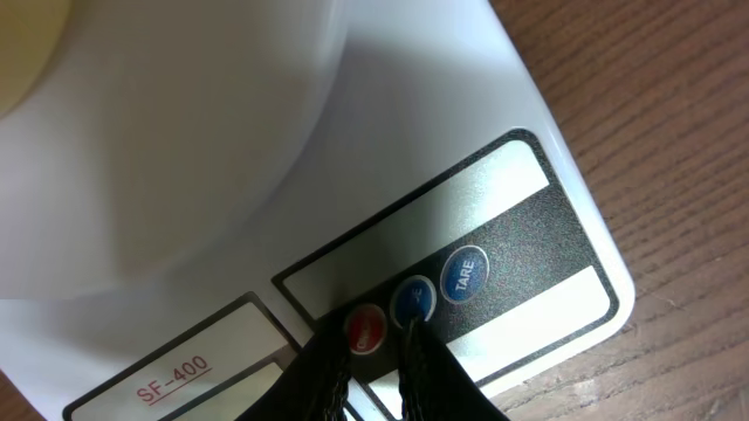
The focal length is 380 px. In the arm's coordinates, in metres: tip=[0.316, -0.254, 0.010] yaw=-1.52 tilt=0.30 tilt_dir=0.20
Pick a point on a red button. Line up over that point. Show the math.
Red button: pixel (365, 331)
Spot straight below the gripper: (373, 343)
Offset right in the picture ~ -0.002 m
Offset up in the picture ~ 0.003 m
Picture right, in the arm's axes = (cos(yaw), sin(yaw)) = (cos(-1.52), sin(-1.52)) = (0.051, -0.999)
Picture up, in the arm's axes = (-sin(yaw), cos(yaw)) = (0.999, 0.051)
Move = offset right * picture right + offset up * picture up = -0.002 * (0.051, -0.999) + 0.003 * (0.999, 0.051) = (0.003, 0.002) m
New position = tip + move = (0.316, -0.254) + (0.003, 0.002) = (0.319, -0.252) m
Distance to move = sqrt(0.003**2 + 0.002**2) = 0.004 m
Lined up before moving (within 0.02 m)? 0.004 < 0.02, so yes
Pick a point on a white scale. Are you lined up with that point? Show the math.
White scale: pixel (503, 211)
Spot straight below the gripper: (373, 343)
Offset right in the picture ~ 0.030 m
Offset up in the picture ~ 0.035 m
Picture right, in the arm's axes = (cos(yaw), sin(yaw)) = (cos(-1.52), sin(-1.52)) = (0.051, -0.999)
Picture up, in the arm's axes = (-sin(yaw), cos(yaw)) = (0.999, 0.051)
Move = offset right * picture right + offset up * picture up = 0.030 * (0.051, -0.999) + 0.035 * (0.999, 0.051) = (0.036, -0.028) m
New position = tip + move = (0.316, -0.254) + (0.036, -0.028) = (0.352, -0.282) m
Distance to move = sqrt(0.036**2 + (-0.028)**2) = 0.046 m
Lined up (within 0.02 m)? 0.046 >= 0.02, so no
